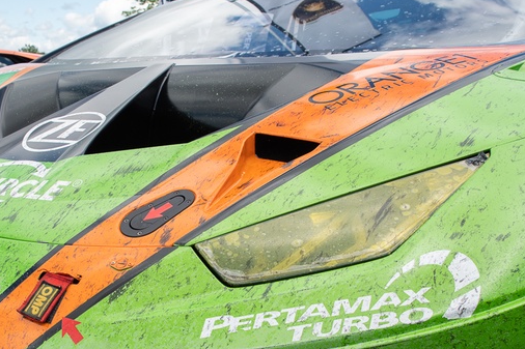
### Tell me the distance between the camera and the race car windshield at x=334, y=19. Report lengths in centimeters. No need to be exact.
~319 centimetres

### Find the depth of the point at x=239, y=270. Report lengths in centimeters. No need to be exact.
~211 centimetres

### Tell me how far into the scene the green and orange race car at x=264, y=280 sits, measured from the camera. Report lengths in centimeters. No need to be exact.
~208 centimetres

